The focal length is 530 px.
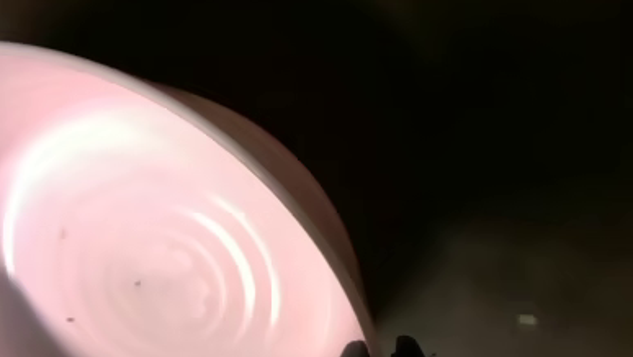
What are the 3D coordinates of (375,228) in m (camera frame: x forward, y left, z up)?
(0.122, -0.014, -0.012)

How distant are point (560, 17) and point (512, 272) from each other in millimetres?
56

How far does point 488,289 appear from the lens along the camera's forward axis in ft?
0.395

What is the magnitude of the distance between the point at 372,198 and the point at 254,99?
1.36 inches

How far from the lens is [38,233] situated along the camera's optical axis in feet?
0.445

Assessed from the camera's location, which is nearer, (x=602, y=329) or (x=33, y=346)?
(x=602, y=329)

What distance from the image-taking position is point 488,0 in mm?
105

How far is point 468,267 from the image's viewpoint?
0.120 m

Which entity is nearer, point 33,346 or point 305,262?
point 305,262

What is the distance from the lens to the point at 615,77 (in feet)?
0.339

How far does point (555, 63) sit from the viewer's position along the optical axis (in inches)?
4.14

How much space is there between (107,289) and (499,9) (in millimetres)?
112

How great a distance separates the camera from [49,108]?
0.123m

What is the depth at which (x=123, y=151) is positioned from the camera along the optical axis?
125 millimetres

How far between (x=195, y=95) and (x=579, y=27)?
8.3cm

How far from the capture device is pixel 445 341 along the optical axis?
0.126 m

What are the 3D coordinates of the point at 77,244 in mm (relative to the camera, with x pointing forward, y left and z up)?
(134, 57, -16)

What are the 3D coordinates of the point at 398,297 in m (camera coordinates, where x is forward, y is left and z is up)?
(0.125, -0.020, -0.028)

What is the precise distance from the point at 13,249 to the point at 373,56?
10.0 cm

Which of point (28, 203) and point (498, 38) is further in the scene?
point (28, 203)

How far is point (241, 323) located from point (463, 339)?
0.177ft
